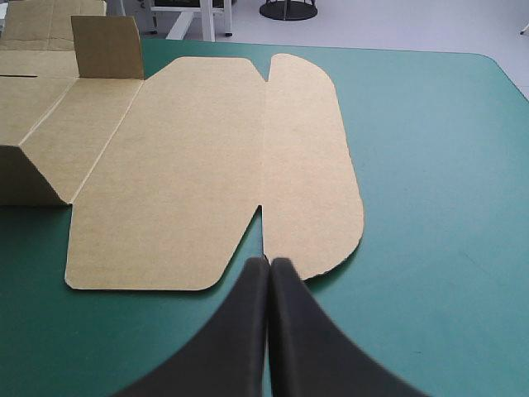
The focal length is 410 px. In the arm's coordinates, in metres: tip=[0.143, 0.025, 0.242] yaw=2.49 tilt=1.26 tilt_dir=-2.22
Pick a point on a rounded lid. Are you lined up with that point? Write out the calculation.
Rounded lid: at (207, 157)
Where the gripper would land if it went straight down: below the image
Offset right in the image: about -0.063 m
Offset up in the image: about 0.290 m
Image right, in the arm's axes = (cos(yaw), sin(yaw)) = (cos(2.49), sin(2.49)) = (-0.795, 0.606)
Image up, in the arm's axes = (-sin(yaw), cos(yaw)) = (-0.606, -0.795)
Move = offset right * image right + offset up * image up = -0.063 * (-0.795, 0.606) + 0.290 * (-0.606, -0.795) = (-0.126, -0.269) m
Goal = tip + move = (0.143, 0.025) + (-0.126, -0.269) = (0.017, -0.244) m
Length of the move = sqrt((-0.126)^2 + (-0.269)^2) = 0.297 m
Lined up (within 0.02 m)? 0.297 >= 0.02, so no
